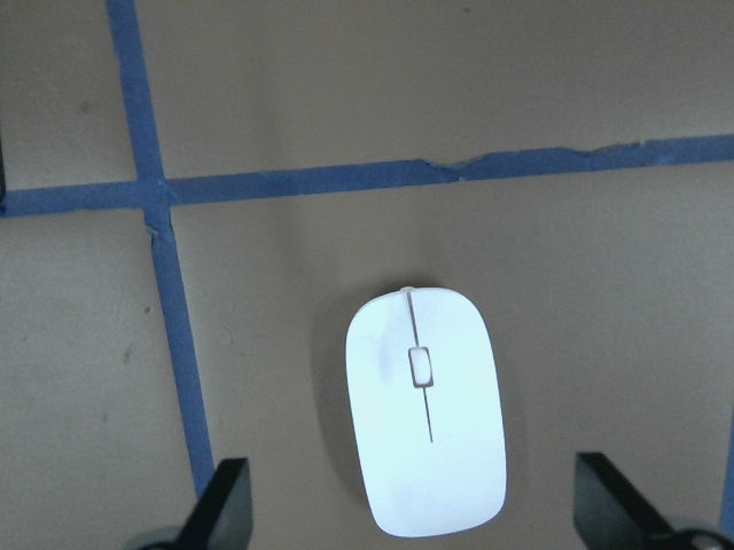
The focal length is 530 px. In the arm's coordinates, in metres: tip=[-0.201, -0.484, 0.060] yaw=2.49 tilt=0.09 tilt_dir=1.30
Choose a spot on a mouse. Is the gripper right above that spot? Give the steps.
Mouse: at (421, 372)
Where the gripper would land: (396, 406)
Error right in the picture: about 0.010 m
Error up in the picture: about 0.012 m
Picture right, in the arm's axes = (cos(yaw), sin(yaw)) = (cos(2.49), sin(2.49)) = (-0.795, 0.606)
Picture up, in the arm's axes = (-sin(yaw), cos(yaw)) = (-0.606, -0.795)
Move = error right * picture right + error up * picture up = 0.010 * (-0.795, 0.606) + 0.012 * (-0.606, -0.795) = (-0.015, -0.003) m
Goal = tip + move = (-0.201, -0.484) + (-0.015, -0.003) = (-0.216, -0.487) m
Distance to move = sqrt((-0.015)^2 + (-0.003)^2) = 0.015 m
Lined up (within 0.02 m)? 0.015 < 0.02, so yes
